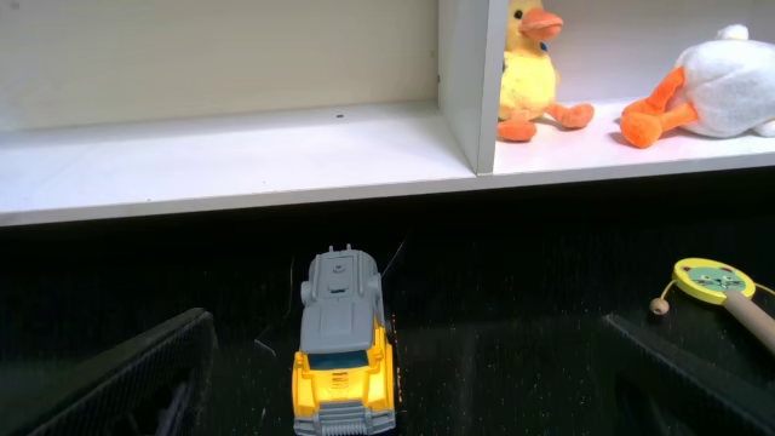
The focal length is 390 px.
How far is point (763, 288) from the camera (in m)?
0.308
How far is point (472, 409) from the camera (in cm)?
24.2
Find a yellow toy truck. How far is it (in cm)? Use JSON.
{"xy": [343, 362], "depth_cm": 21.3}
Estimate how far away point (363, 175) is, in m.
0.312
